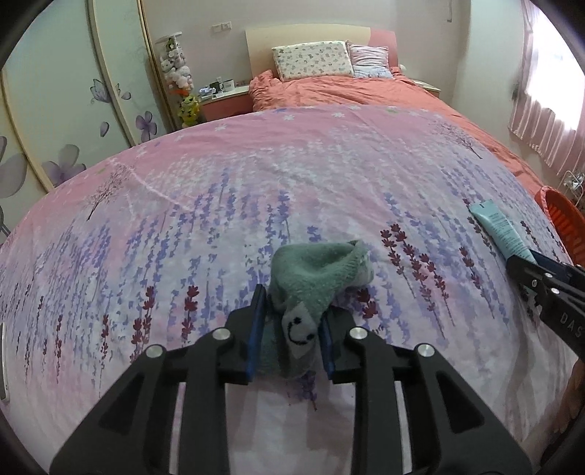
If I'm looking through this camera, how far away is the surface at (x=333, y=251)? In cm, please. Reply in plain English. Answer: Looking through the camera, the surface at (x=333, y=251) is about 10.8 centimetres away.
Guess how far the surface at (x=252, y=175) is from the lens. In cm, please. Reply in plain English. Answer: The range from the camera to the surface at (x=252, y=175) is 21.4 centimetres.
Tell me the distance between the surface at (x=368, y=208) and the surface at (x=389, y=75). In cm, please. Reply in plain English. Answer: The distance separating the surface at (x=368, y=208) and the surface at (x=389, y=75) is roughly 218.8 centimetres.
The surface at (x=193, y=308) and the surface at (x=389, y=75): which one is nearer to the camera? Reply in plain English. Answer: The nearer to the camera, of the surface at (x=193, y=308) and the surface at (x=389, y=75), is the surface at (x=193, y=308).
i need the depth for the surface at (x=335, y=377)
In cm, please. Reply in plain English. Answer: The camera is separated from the surface at (x=335, y=377) by 6.3 centimetres.
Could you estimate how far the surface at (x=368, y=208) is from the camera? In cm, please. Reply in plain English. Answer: The surface at (x=368, y=208) lies at roughly 17.1 centimetres from the camera.
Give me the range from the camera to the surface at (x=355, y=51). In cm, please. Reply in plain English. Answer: The estimated depth of the surface at (x=355, y=51) from the camera is 146.1 centimetres.
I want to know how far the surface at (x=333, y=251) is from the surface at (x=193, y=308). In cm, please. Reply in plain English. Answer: Between the surface at (x=333, y=251) and the surface at (x=193, y=308), the distance is 9.6 centimetres.
